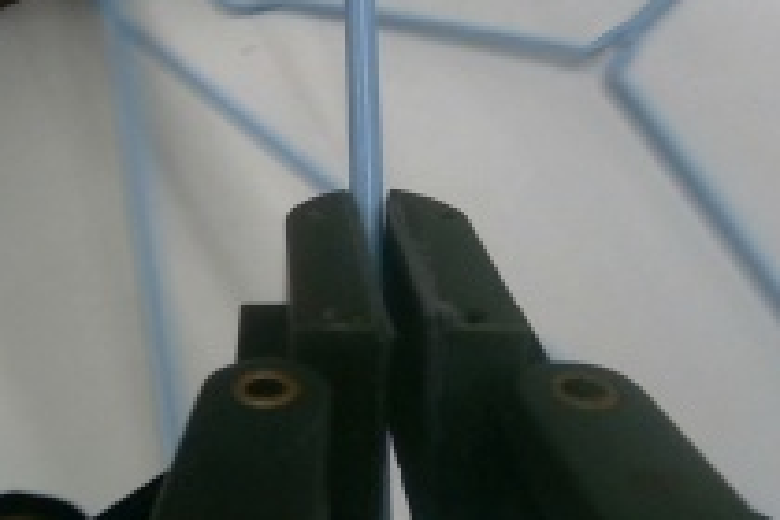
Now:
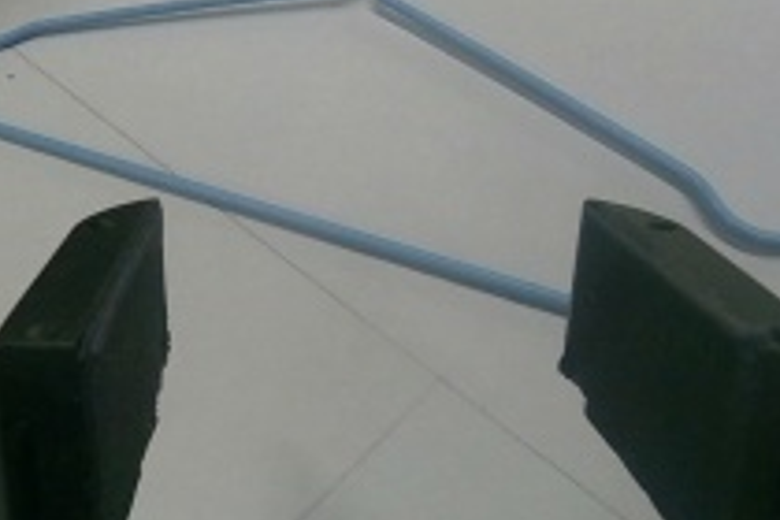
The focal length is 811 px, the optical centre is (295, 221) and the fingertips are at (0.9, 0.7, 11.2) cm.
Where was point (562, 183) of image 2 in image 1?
[719, 342]
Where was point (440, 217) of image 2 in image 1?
[602, 338]
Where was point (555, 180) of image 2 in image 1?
[715, 336]
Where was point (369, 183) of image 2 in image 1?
[548, 281]
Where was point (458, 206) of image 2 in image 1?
[621, 332]
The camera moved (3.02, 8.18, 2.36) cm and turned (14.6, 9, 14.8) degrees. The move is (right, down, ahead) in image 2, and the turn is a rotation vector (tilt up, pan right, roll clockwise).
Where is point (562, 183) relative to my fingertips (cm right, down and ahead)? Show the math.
Same point in image 1: (719, 342)
Lens distortion: small
With the camera's turn undone = (719, 342) rotated by (-14.6, -9, -14.8) degrees = (629, 449)
Parallax in y = 449 - 183 = 266 px
Pixels from centre = 449 - 221 = 228 px
Depth = (focal length * move down - pixels from centre * move ahead) / parallax = (811 * 8.18 - 228 * 2.36) / 266 = (6633.98 - 538.08) / 266 = 6095.9 / 266 = 22.9 cm
Right of the camera = (x - centre x) * depth / focal length = (562 - 295) * 22.9 / 811 = 7.5 cm
Down from the camera = (y - centre y) * depth / focal length = (183 - 221) * 22.9 / 811 = -1.1 cm
From the fingertips = (right, down, depth) - fingertips = (7.5, -1.1, 22.9) - (0.9, 0.7, 11.2) = (6.6, -1.8, 11.7) cm
Would closing now pinch that exact spot? no
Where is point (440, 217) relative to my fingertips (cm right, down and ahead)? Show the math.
Same point in image 1: (602, 338)
Lens distortion: small
With the camera's turn undone = (602, 338) rotated by (-14.6, -9, -14.8) degrees = (524, 479)
Parallax in y = 479 - 217 = 262 px
Pixels from centre = 479 - 221 = 258 px
Depth = (focal length * move down - pixels from centre * move ahead) / parallax = (811 * 8.18 - 258 * 2.36) / 262 = (6633.98 - 608.88) / 262 = 6025.1 / 262 = 23.0 cm
Right of the camera = (x - centre x) * depth / focal length = (440 - 295) * 23.0 / 811 = 4.1 cm
Down from the camera = (y - centre y) * depth / focal length = (217 - 221) * 23.0 / 811 = -0.1 cm
From the fingertips = (right, down, depth) - fingertips = (4.1, -0.1, 23.0) - (0.9, 0.7, 11.2) = (3.2, -0.8, 11.8) cm
Would closing now pinch that exact spot? no
